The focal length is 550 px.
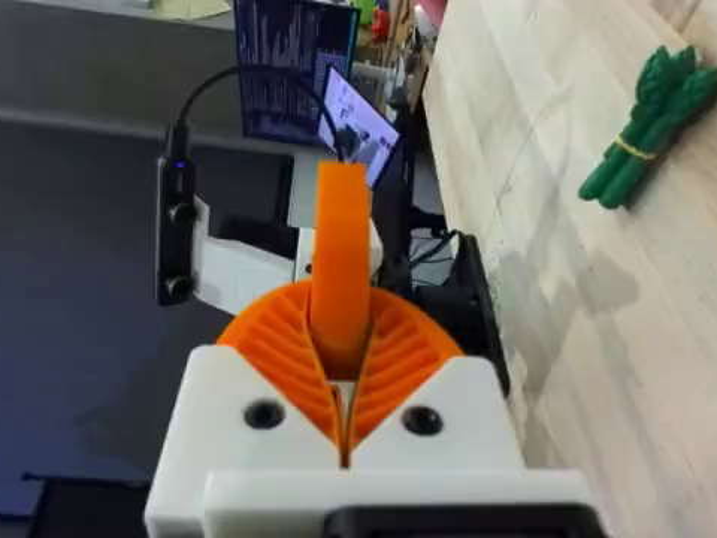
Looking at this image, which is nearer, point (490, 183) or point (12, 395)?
point (490, 183)

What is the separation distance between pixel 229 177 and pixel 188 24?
32.34 inches

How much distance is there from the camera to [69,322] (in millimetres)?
2395

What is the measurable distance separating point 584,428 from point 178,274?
322 mm

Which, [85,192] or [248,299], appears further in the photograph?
[85,192]

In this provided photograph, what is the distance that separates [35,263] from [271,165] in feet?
4.341

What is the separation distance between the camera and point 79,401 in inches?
87.20

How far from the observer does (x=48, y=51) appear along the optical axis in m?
2.867

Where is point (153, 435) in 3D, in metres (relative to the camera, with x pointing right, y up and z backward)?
(-0.836, -0.679, -2.193)

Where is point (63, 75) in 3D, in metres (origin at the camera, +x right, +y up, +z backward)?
(-1.629, 1.070, -2.920)

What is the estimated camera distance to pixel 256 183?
3.027 metres

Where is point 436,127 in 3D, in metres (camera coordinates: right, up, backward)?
(0.117, 0.213, -0.825)

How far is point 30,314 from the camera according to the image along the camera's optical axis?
2.383m

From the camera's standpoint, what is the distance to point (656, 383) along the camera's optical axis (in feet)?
0.997

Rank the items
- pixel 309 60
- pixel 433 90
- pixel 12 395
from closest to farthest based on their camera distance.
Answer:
pixel 433 90, pixel 309 60, pixel 12 395

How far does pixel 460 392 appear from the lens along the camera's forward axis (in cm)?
12.0

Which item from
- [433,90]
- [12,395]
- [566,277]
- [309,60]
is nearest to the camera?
[566,277]

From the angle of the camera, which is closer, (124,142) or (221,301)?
(221,301)

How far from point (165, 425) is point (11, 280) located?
1.031 m

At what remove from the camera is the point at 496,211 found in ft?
1.828

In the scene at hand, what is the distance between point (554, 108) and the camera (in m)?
0.453

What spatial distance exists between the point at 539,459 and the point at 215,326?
224.0 cm

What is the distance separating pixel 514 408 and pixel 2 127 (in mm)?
3369
